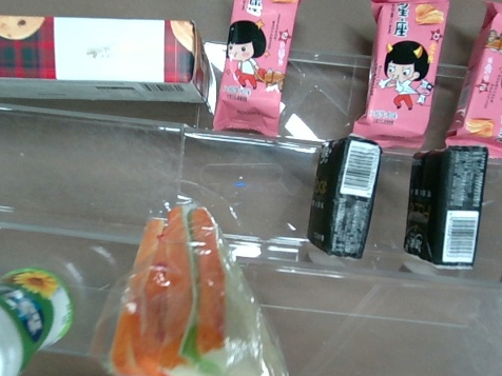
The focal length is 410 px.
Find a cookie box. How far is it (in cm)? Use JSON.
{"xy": [3, 56], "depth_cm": 26.9}
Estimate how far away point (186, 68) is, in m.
0.267
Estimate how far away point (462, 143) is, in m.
0.321
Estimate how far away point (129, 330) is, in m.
0.168
